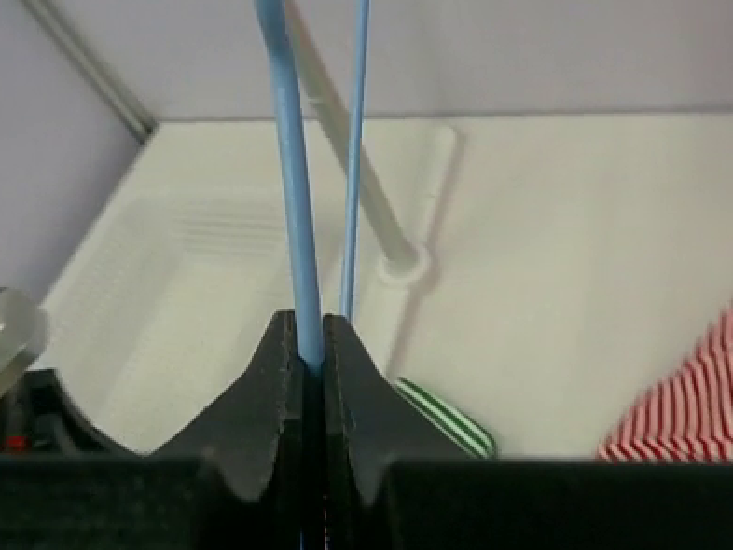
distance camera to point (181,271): 856 millimetres.
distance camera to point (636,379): 595 millimetres.
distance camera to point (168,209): 812 millimetres.
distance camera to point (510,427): 610 millimetres.
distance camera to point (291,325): 135 millimetres.
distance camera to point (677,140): 713 millimetres.
